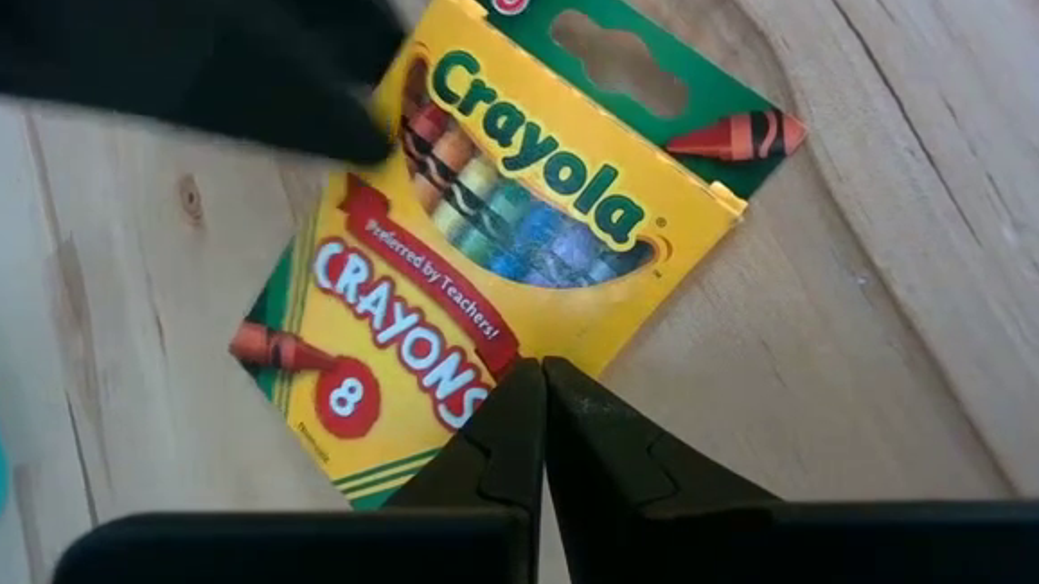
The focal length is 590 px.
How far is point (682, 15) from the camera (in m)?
0.107
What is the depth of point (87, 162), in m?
0.189
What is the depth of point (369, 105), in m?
0.122
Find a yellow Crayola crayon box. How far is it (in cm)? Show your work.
Position in the image: (491, 252)
Edges: (312, 453), (652, 26)
Size in the image = √((652 − 312)² + (453 − 26)²) = 546 px
Actual size ≈ 11.3 cm
Distance = focal length × actual size ÷ size in the image = 590 × 11.3 ÷ 546 = 12.2 cm
